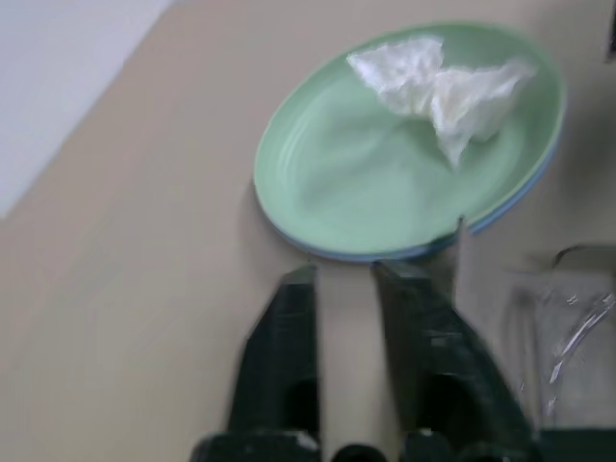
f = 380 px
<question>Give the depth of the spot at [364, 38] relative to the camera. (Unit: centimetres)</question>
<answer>33.3</answer>
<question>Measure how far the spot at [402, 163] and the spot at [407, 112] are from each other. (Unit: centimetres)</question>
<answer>3.1</answer>
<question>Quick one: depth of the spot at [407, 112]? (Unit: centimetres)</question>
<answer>23.2</answer>
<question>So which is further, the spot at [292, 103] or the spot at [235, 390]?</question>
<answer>spot at [292, 103]</answer>
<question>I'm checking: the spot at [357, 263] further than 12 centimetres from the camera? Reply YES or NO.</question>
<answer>YES</answer>
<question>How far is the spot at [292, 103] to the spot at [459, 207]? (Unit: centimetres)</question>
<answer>15.2</answer>
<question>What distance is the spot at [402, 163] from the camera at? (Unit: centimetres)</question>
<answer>23.6</answer>
